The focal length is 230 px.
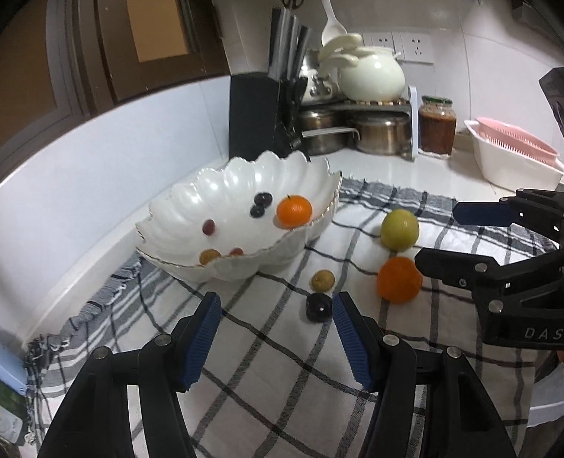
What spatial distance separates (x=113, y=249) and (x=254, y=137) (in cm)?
32.4

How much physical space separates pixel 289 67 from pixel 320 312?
14.99 inches

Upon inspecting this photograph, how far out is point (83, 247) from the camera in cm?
26.6

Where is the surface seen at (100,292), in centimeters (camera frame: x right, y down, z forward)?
(-28.3, 9.7, 26.3)

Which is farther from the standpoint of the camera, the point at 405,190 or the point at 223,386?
the point at 405,190

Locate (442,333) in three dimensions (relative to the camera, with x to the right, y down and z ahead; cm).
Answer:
(14.4, 9.0, 15.0)

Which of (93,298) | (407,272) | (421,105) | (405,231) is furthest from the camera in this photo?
(421,105)

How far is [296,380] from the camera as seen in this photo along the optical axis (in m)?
0.152

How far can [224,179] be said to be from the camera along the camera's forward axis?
1.320ft

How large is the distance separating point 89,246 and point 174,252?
0.558ft

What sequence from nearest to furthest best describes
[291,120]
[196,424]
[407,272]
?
[196,424] < [407,272] < [291,120]

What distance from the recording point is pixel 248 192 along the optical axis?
0.398m

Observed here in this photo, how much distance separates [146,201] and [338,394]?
16.24 inches

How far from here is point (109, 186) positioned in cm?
29.5

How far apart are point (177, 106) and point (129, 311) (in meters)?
0.380

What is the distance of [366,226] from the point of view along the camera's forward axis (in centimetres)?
29.0

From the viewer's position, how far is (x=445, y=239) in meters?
0.238

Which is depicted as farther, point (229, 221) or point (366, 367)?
point (229, 221)

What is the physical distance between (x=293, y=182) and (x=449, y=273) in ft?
0.983

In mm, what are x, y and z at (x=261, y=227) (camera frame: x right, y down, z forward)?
(-29, -2, 320)

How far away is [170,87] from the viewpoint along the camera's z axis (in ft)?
1.326

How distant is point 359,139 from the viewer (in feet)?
1.643

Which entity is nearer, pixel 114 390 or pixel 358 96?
pixel 114 390
